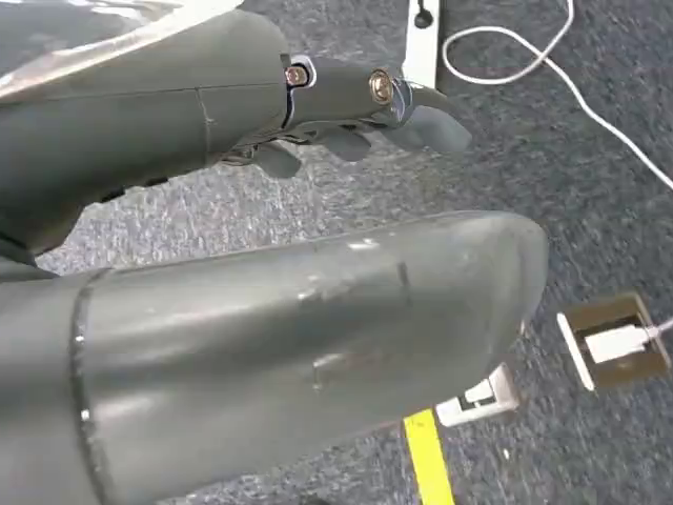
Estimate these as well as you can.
**Question:** Determine whether the surface at (644,276) or the surface at (517,120) is closer to the camera.
**Answer:** surface at (644,276)

**Question:** Straight-line distance, the surface at (496,448) to the surface at (617,192)? Report lengths in centimetres. Number only.
**Answer:** 44.3

**Question:** Using depth, how far is the surface at (644,143) from the surface at (644,276)? Report lengths in centimetres. Number only.
**Answer:** 22.7

**Question:** Please verify whether the lens is less than 100 cm from the surface at (617,192). (yes/no)
**Answer:** Yes.

**Question:** Give me the range from the camera to the surface at (553,469). Report lengths in centimetres. Number only.
**Answer:** 61.2

**Question:** Camera-to-surface at (644,143) range? Report lengths in centimetres. Number only.
**Answer:** 72.1

